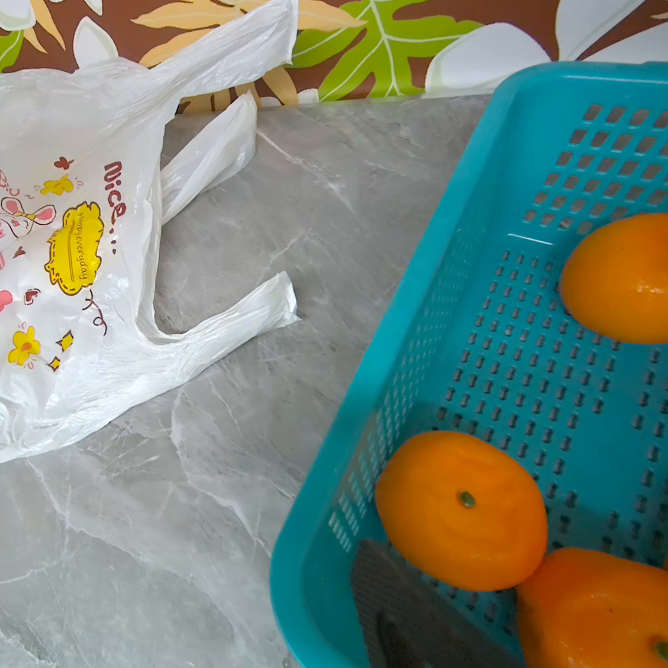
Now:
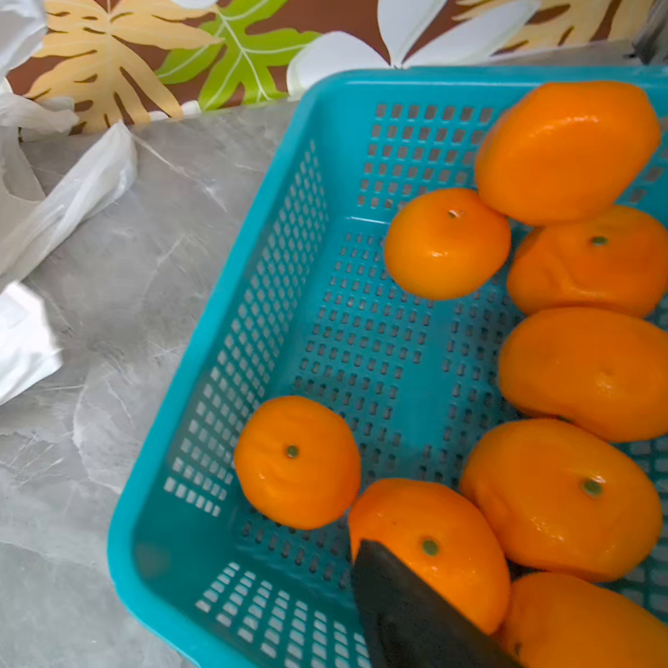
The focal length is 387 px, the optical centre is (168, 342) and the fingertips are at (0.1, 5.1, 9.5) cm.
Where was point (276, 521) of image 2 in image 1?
[433, 575]
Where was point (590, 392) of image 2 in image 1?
out of view
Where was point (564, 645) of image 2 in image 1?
out of view
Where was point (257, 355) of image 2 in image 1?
[412, 380]
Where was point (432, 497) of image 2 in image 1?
[662, 586]
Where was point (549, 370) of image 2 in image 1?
out of view
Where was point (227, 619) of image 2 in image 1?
out of view
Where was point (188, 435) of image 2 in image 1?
[355, 467]
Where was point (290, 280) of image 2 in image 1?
[451, 299]
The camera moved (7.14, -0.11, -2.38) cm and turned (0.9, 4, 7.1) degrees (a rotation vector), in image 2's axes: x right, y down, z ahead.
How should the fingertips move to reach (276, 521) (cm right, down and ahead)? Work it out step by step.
Match in image 1: (433, 575)
Lens distortion: small
With the camera's turn undone = (433, 575) rotated by (-0.9, -4, -7.1) degrees = (423, 541)
Parallax in x = 423 − 276 = 147 px
Pixels from centre = 423 − 168 = 255 px
Depth = (focal length × move right − pixels from centre × move ahead) ÷ parallax = (387 × 7.14 − 255 × (-2.38)) ÷ 147 = (2763.18 − (-606.9)) ÷ 147 = 3370.08 ÷ 147 = 22.9 cm
Right of the camera ≈ 6.4 cm
Down from the camera ≈ 9.9 cm
Offset = (right, down, depth) − fingertips = (6.4, 9.9, 22.9) − (0.1, 5.1, 9.5) = (6.3, 4.8, 13.4) cm
Would closing now pinch that exact spot? no
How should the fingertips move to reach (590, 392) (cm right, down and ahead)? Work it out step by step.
Match in image 1: out of view, so can't triangulate
Estimated depth ≈ 19.5 cm
Right of the camera = (x − centre x) × depth ÷ focal length = (590 − 168) × 19.5 ÷ 387 = 21.3 cm
Down from the camera = (y − centre y) × depth ÷ focal length = (392 − 342) × 19.5 ÷ 387 = 2.5 cm
Offset = (right, down, depth) − fingertips = (21.3, 2.5, 19.5) − (0.1, 5.1, 9.5) = (21.2, -2.6, 10.0) cm
Would closing now pinch that exact spot? no
